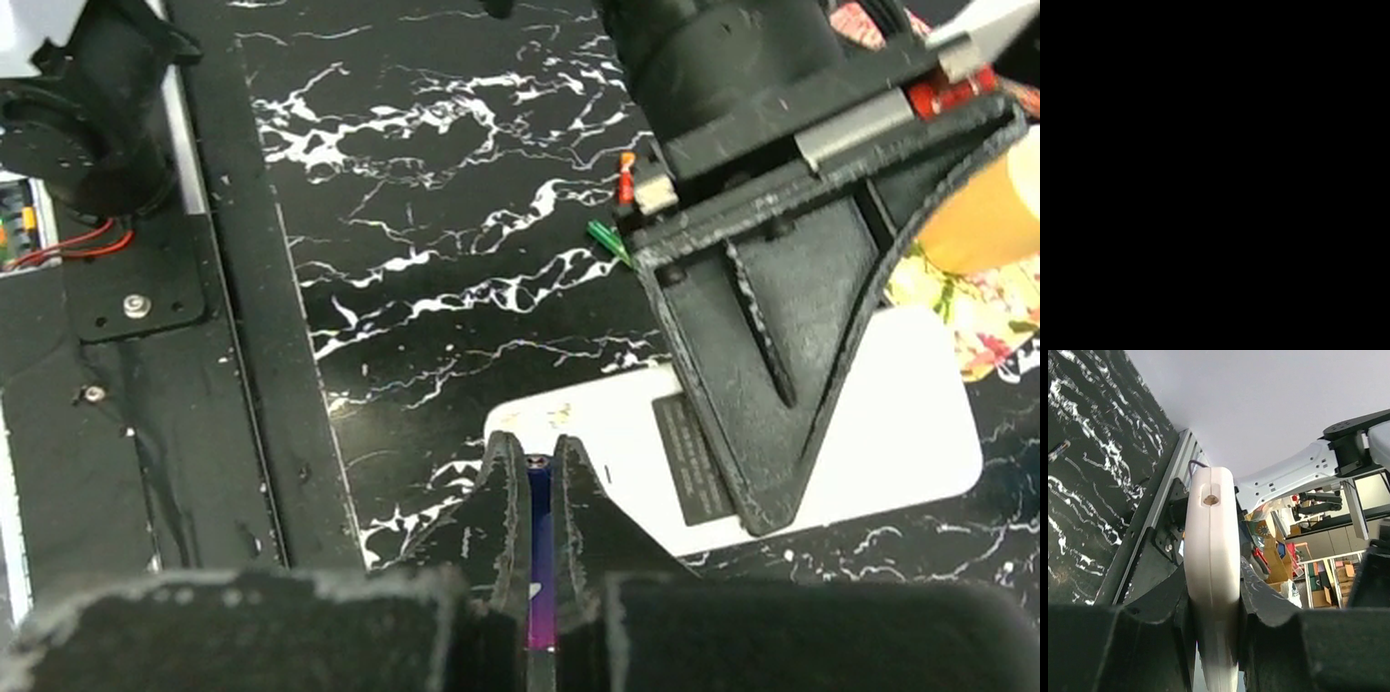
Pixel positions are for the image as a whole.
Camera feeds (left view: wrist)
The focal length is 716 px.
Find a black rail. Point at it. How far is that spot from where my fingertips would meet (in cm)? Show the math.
Where the fingertips would meet: at (545, 453), depth ≈ 14.9 cm
Black rail: at (256, 316), depth ≈ 44.0 cm
Forward = object depth - fingertip depth = 44.0 - 14.9 = 29.1 cm
Right of the fingertips ≈ -18.3 cm
Down from the fingertips ≈ -4.6 cm
Total distance = sqrt(forward^2 + right^2 + down^2) = sqrt(29.1^2 + (-18.3)^2 + (-4.6)^2) = 34.7 cm
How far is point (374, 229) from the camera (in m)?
0.465
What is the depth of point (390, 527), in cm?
41.4
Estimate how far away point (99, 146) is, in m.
0.329
